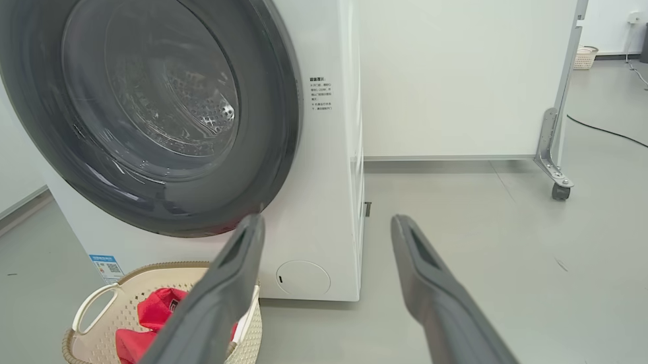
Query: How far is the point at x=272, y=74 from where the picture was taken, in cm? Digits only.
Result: 39.0
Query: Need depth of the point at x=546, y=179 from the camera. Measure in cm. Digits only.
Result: 105.0
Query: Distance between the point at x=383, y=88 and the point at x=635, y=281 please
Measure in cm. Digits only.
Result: 75.2
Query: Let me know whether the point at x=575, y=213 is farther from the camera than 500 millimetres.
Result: Yes
